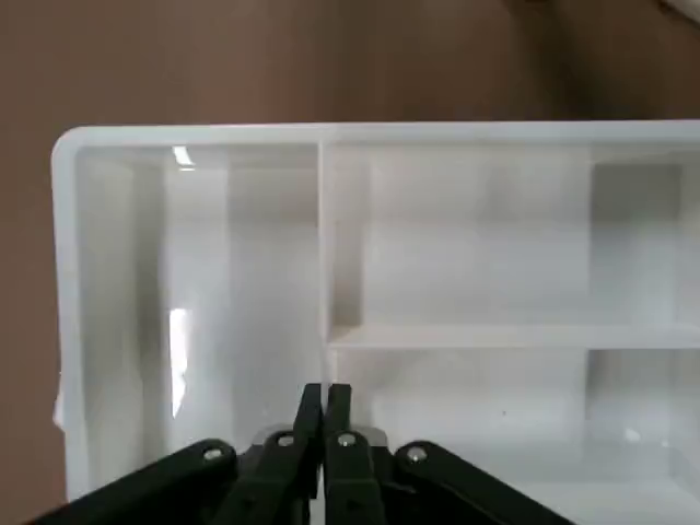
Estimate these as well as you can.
The photo places the white partition seen at (x=459, y=230) at a depth of 0.17 m.
The photo places pixel (x=109, y=455) at a depth of 0.14 m.
The photo places pixel (x=164, y=190) at a depth of 0.16 m.
The photo places pixel (x=501, y=247) at a depth of 0.17 m.
The photo places pixel (x=206, y=77) at a depth of 0.44 m.
The photo places pixel (x=330, y=489) at a depth of 0.08 m.
